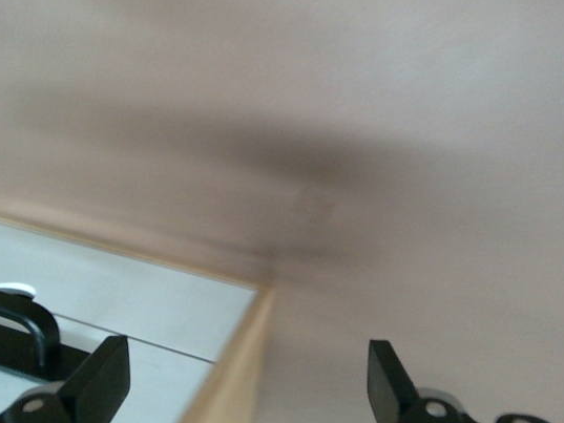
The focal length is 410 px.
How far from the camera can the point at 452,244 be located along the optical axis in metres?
0.32

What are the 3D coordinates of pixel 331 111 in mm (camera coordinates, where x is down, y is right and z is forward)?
(-76, 37, 306)

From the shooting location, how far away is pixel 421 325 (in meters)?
0.34

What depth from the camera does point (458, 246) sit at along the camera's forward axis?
0.32 meters

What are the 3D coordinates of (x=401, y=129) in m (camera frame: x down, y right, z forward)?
(-0.061, 0.089, 0.299)

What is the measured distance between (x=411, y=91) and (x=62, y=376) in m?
0.28

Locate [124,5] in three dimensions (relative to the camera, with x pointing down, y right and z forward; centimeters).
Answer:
(-16.4, -12.5, 31.5)

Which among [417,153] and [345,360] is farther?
[345,360]

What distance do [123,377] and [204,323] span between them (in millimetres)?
135

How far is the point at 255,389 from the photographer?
1.248ft

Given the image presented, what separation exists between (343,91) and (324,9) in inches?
2.34

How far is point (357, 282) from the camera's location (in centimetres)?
34.1

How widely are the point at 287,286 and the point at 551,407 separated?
0.780 feet

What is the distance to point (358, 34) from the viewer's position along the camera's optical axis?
28.7 cm

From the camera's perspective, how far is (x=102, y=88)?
1.112ft

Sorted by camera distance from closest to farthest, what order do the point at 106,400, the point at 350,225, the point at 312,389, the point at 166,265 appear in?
the point at 106,400, the point at 350,225, the point at 166,265, the point at 312,389

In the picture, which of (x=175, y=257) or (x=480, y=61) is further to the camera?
(x=175, y=257)

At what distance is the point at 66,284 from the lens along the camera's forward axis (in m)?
0.30

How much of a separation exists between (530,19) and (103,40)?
0.32 metres

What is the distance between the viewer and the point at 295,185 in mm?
328

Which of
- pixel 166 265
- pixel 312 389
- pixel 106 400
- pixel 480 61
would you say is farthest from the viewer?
pixel 312 389

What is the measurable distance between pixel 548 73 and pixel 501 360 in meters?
0.22
